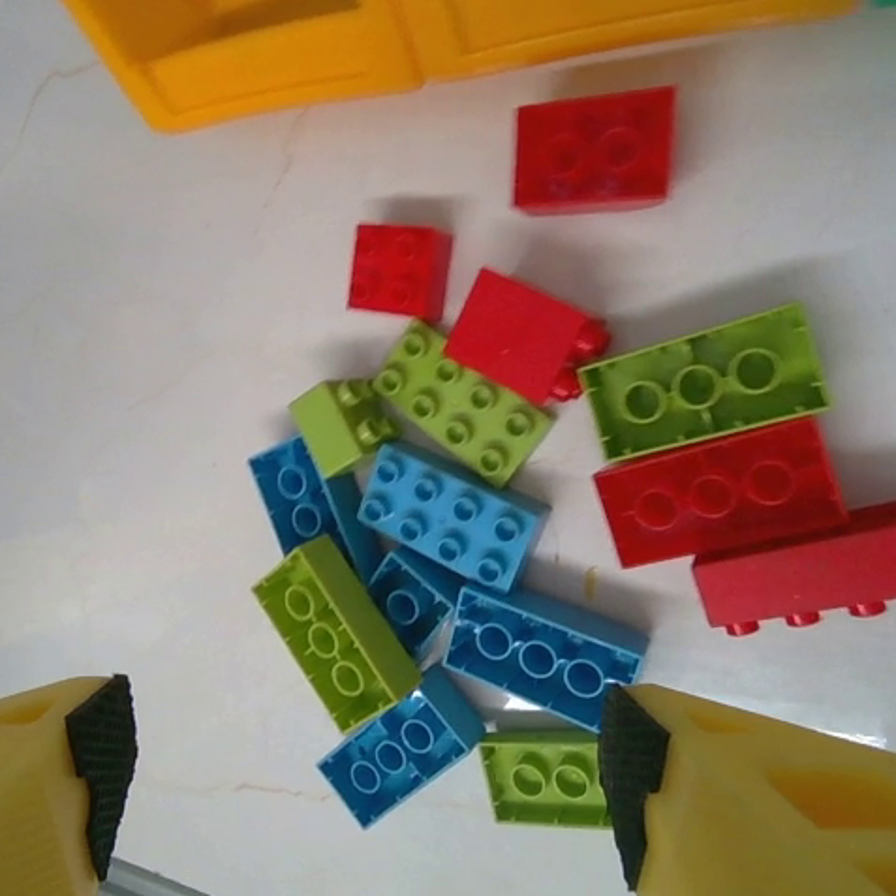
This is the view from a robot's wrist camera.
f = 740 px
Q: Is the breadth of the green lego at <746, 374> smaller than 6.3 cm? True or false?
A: true
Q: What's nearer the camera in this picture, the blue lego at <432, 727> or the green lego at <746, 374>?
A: the green lego
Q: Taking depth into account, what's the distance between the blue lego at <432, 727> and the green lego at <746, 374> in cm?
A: about 16.5 cm
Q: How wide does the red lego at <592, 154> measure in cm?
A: about 4.6 cm
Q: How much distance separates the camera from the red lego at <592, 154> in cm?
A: about 22.5 cm
